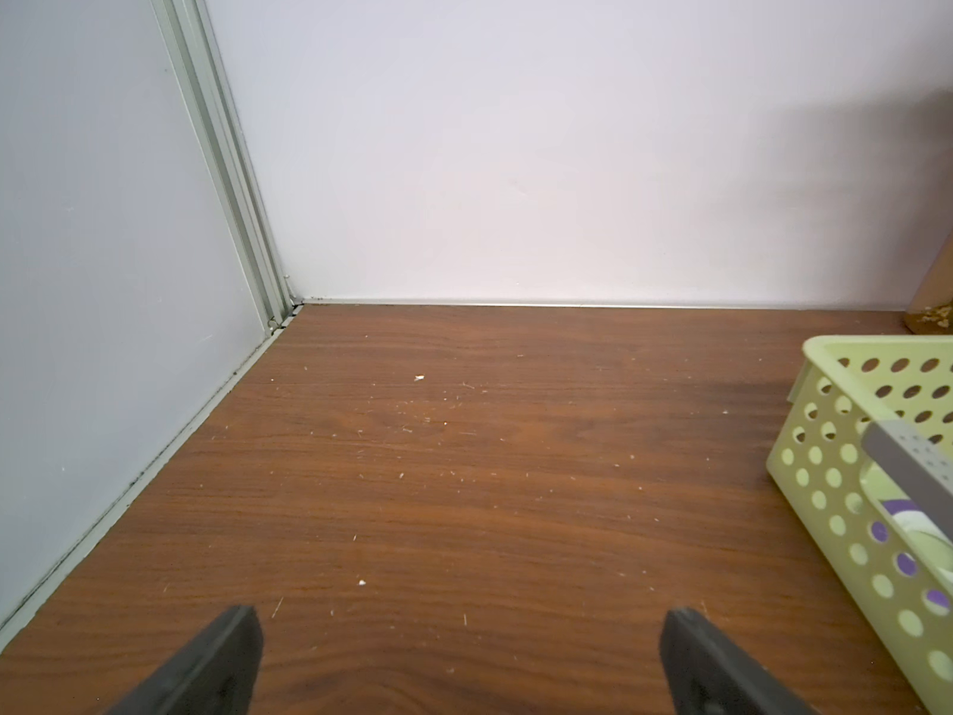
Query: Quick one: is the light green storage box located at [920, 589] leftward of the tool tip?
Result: no
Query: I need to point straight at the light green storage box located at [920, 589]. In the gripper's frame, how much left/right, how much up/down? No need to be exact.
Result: Right: 17 cm; down: 5 cm.
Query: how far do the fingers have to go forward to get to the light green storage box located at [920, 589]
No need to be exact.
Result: 4 cm.
